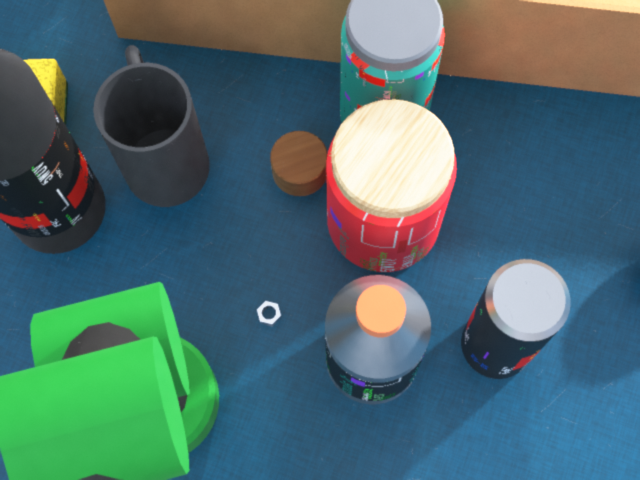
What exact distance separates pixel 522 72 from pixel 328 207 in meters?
0.205

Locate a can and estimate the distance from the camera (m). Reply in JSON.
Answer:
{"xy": [515, 318], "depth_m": 0.620}

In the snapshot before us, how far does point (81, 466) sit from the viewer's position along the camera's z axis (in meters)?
0.451

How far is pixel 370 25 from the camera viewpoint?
2.195 ft

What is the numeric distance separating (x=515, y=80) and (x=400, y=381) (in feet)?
0.942

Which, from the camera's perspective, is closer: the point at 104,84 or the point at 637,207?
the point at 104,84

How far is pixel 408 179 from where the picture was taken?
654 mm

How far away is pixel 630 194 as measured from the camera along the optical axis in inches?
31.02

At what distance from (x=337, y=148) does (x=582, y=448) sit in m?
0.284

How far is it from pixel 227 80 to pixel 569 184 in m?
0.288

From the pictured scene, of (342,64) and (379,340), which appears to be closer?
(379,340)

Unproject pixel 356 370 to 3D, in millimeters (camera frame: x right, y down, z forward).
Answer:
(23, 83, 641)

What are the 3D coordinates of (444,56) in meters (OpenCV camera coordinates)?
(0.099, -0.145, 0.795)

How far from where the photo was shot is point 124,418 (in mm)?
450

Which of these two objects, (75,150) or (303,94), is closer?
(75,150)

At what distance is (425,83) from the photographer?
2.305 ft

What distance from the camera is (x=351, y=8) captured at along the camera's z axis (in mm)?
673

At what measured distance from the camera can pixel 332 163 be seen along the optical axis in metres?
0.660
